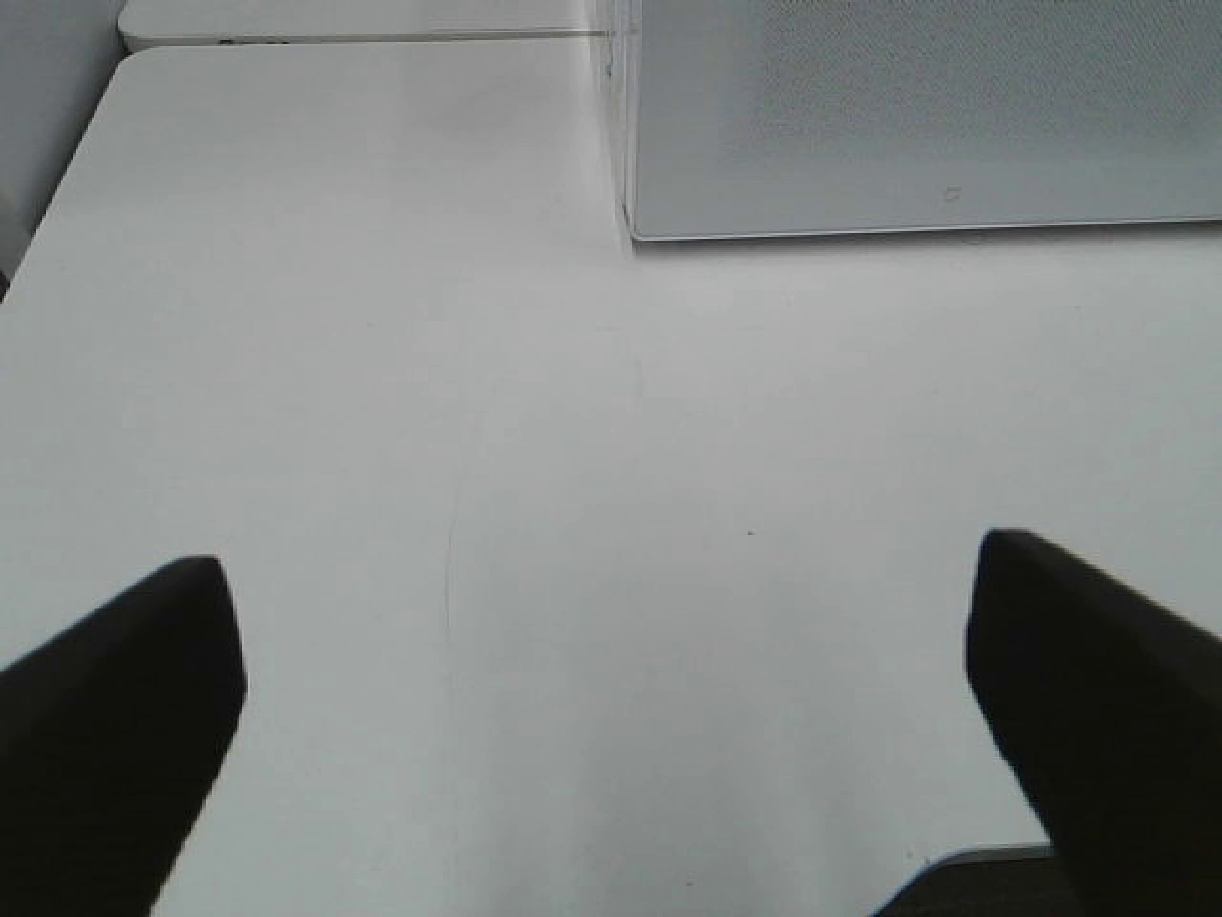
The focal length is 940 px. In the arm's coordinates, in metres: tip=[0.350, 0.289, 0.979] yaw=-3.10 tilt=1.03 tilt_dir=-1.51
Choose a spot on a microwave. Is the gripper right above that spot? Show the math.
Microwave: pixel (917, 115)
Where the gripper would land: below the picture
Error right in the picture ≈ 0.154 m
Error up in the picture ≈ 0.366 m
Picture right, in the arm's axes = (cos(yaw), sin(yaw)) = (cos(-3.10), sin(-3.10)) = (-0.999, -0.042)
Picture up, in the arm's axes = (-sin(yaw), cos(yaw)) = (0.042, -0.999)
Move = error right × picture right + error up × picture up = 0.154 × (-0.999, -0.042) + 0.366 × (0.042, -0.999) = (-0.138, -0.372) m
Goal = tip + move = (0.350, 0.289) + (-0.138, -0.372) = (0.212, -0.083) m
Length of the move = √((-0.138)² + (-0.372)²) = 0.397 m
Lined up (within 0.02 m)? 0.397 ≥ 0.02, so no
